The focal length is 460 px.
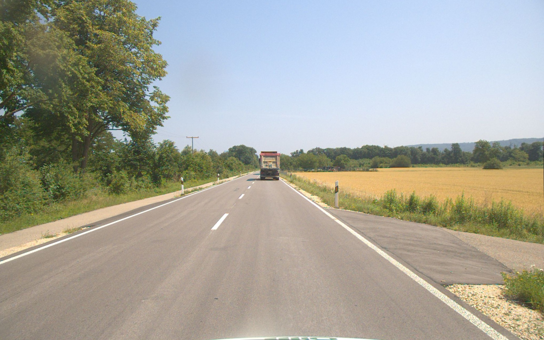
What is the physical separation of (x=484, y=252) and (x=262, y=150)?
58572 millimetres

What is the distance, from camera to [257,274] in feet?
22.0

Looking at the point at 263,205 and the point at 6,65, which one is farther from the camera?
the point at 6,65

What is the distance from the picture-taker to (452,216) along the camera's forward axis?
14.7 metres

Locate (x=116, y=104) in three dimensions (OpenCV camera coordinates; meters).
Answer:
(-11.41, -4.28, 32.67)

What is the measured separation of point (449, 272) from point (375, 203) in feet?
37.3

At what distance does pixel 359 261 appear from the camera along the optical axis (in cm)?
762

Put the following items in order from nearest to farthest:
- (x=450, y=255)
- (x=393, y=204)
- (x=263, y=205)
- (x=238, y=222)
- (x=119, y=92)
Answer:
(x=450, y=255) < (x=238, y=222) < (x=393, y=204) < (x=263, y=205) < (x=119, y=92)

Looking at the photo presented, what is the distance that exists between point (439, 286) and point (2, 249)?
31.4 feet

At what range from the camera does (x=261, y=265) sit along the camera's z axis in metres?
7.22

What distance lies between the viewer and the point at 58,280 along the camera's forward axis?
258 inches

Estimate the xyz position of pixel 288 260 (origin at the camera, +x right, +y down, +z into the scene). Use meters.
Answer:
(0.21, 1.49, 7.62)

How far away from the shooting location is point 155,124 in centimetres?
3670

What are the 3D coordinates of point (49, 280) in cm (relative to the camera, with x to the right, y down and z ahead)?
(-321, 153, 646)

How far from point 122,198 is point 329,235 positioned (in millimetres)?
19198

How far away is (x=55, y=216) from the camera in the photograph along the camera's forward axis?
18275 mm

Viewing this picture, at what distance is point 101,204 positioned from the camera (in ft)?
74.5

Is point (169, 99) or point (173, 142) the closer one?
point (169, 99)

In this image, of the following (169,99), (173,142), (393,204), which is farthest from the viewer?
(173,142)

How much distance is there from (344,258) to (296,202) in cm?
1295

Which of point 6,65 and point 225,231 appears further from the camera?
point 6,65

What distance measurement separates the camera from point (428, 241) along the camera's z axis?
10613 millimetres

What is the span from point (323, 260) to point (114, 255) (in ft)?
12.6
